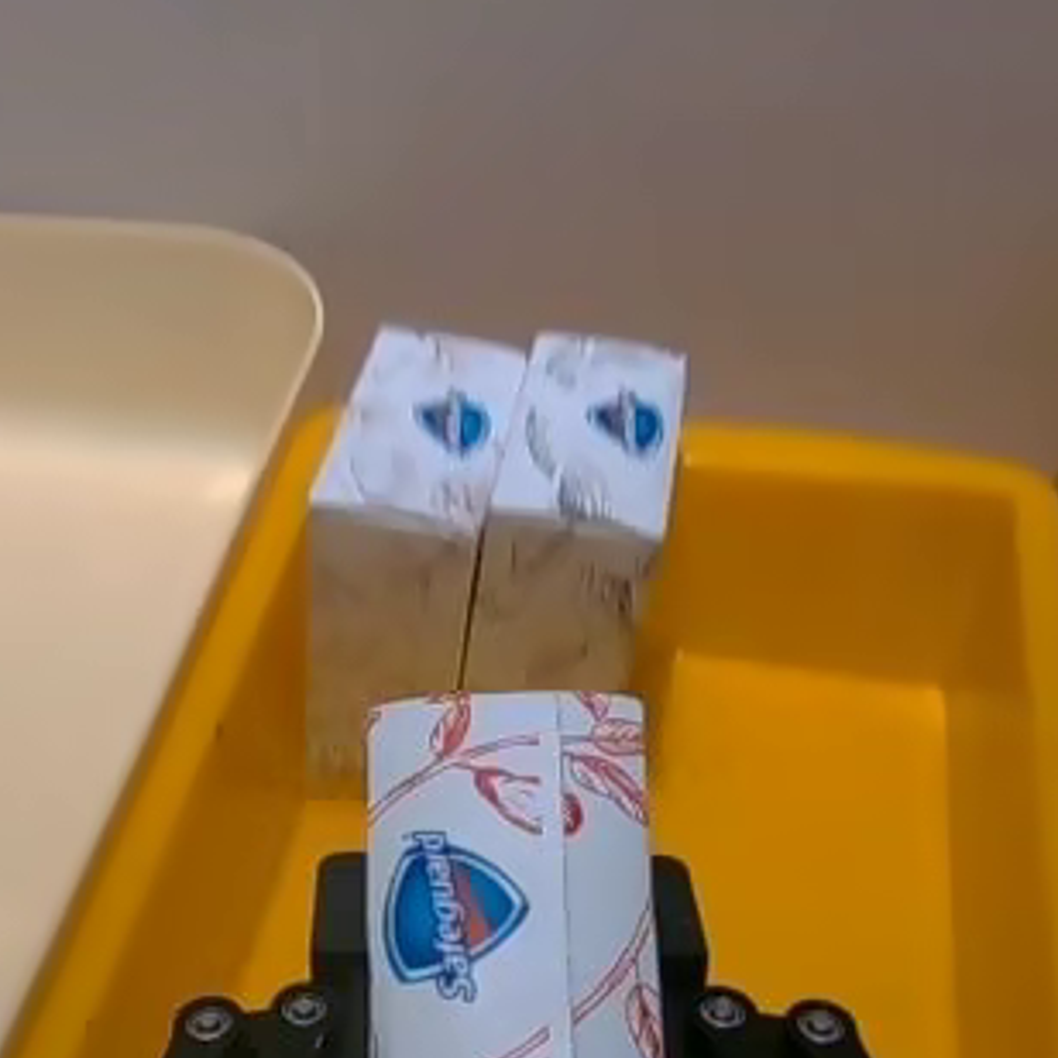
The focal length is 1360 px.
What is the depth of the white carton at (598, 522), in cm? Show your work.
Actual span ≈ 3.4 cm
Edges: (492, 505), (665, 534)
Span in the image = √((665 − 492)² + (534 − 505)²) = 175 px
Depth = focal length × actual span ÷ span in the image = 1360 × 3.4 ÷ 175 = 26.4 cm
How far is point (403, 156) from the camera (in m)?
0.36
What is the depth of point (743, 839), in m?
0.33
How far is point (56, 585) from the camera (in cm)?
40.4
